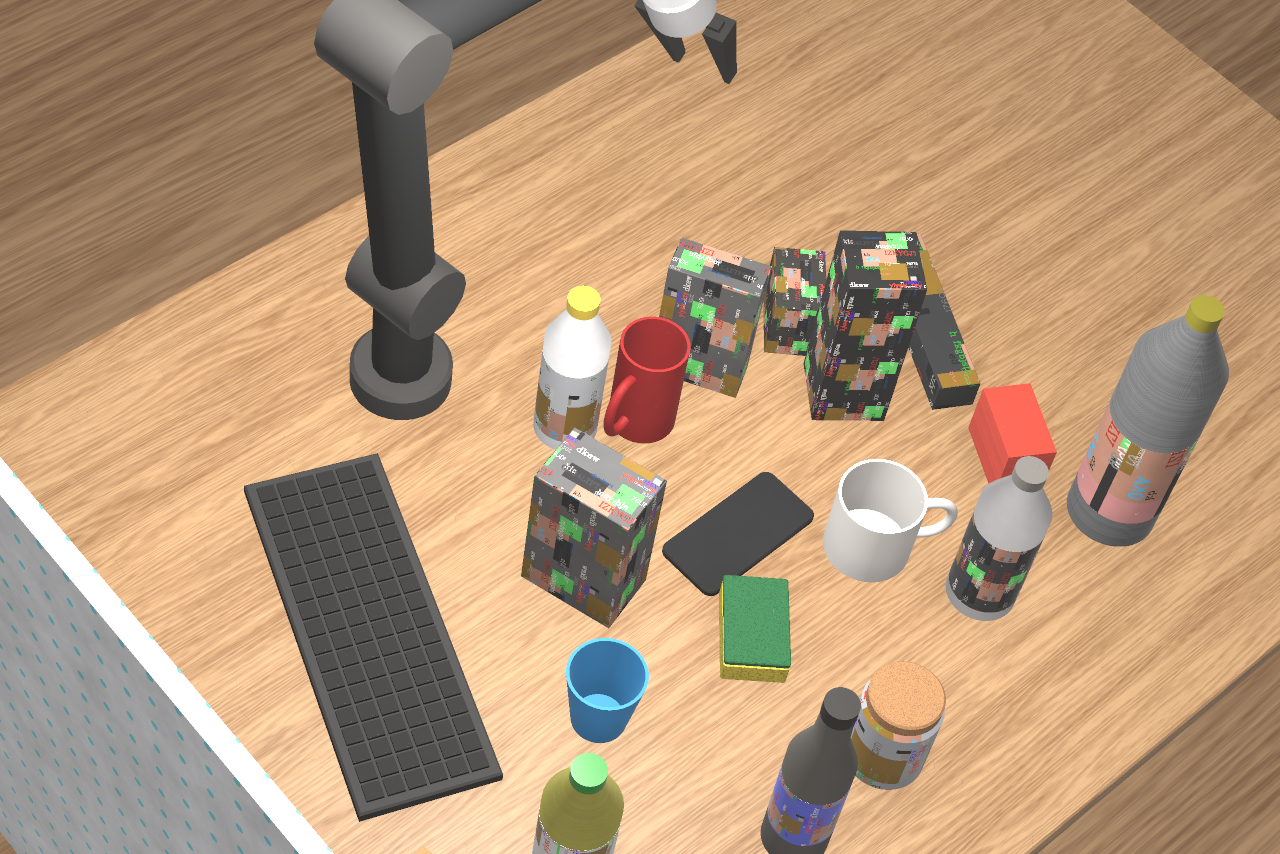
### Could you check if the phone at x=738, y=533 is closer to the camera than 0.95 m?
no

### Out of the block at x=1009, y=430 and the point at x=231, y=196, which one is the farther away? Use a full sentence.
Given the block at x=1009, y=430 and the point at x=231, y=196, the farther one from the lens is the point at x=231, y=196.

### distance camera the box at x=792, y=299
Use a full sentence.
The distance between the lens and the box at x=792, y=299 is 2.33 m.

### The bottle at x=1150, y=427 is how far from the camera? Use a full sentence.
The bottle at x=1150, y=427 lies at roughly 2.14 m from the camera.

### Could you estimate how far the point at x=1140, y=545 is from the camera? Use a full sentence.
From where the picture was taken, the point at x=1140, y=545 is about 2.29 m away.

### Tell which is farther away: the point at x=376, y=773 or the point at x=801, y=121. Use a full sentence.
Between the point at x=376, y=773 and the point at x=801, y=121, the greater distance from the camera belongs to the point at x=801, y=121.

### distance camera the point at x=1030, y=391
Use a full sentence.
The depth of the point at x=1030, y=391 is 2.31 m.

### depth of the point at x=506, y=655
Use a full sentence.
The camera depth at the point at x=506, y=655 is 2.14 m.

